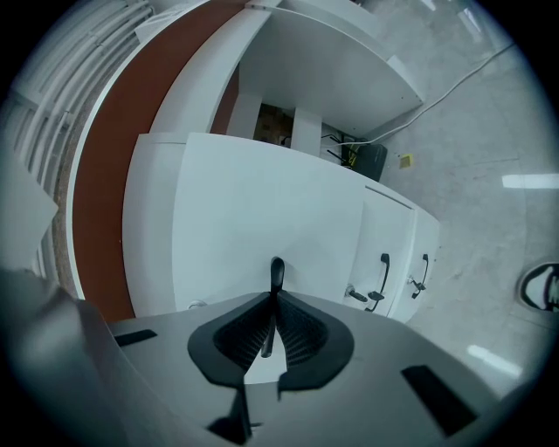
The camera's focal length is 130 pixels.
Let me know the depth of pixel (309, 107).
Pixel (309, 107) lies at roughly 50.3 cm from the camera.
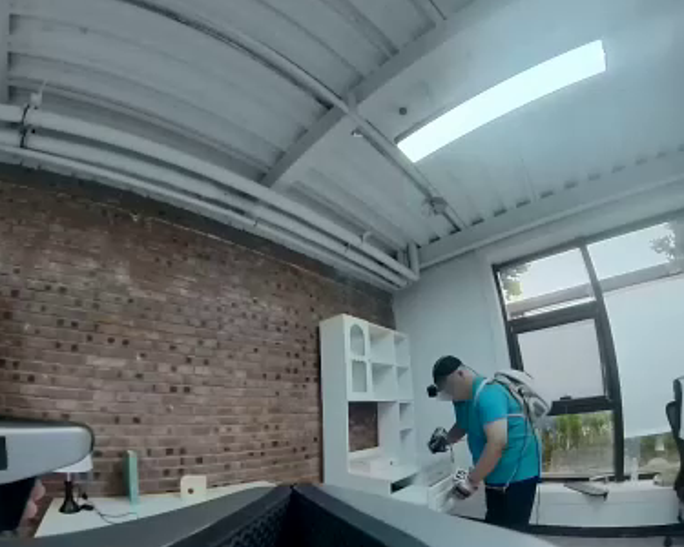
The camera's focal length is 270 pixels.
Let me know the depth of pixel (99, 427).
Pixel (99, 427) lies at roughly 82.1 cm from the camera.
